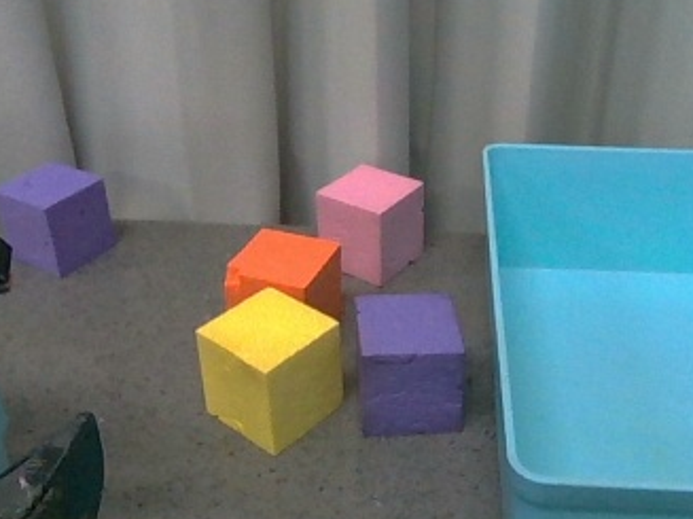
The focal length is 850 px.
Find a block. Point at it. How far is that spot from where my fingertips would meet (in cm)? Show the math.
Where the fingertips would meet: pixel (430, 437), depth ~ 10.0 cm
Block: pixel (270, 354), depth ~ 46.3 cm
Forward = object depth - fingertip depth = 46.3 - 10.0 = 36.3 cm
Right of the fingertips ~ -5.9 cm
Down from the fingertips ~ 3.6 cm
Distance = sqrt(forward**2 + right**2 + down**2) = sqrt(36.3**2 + (-5.9)**2 + 3.6**2) = 37.0 cm
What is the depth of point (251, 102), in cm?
67.5
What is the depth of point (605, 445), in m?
0.483
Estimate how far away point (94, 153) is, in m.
0.723
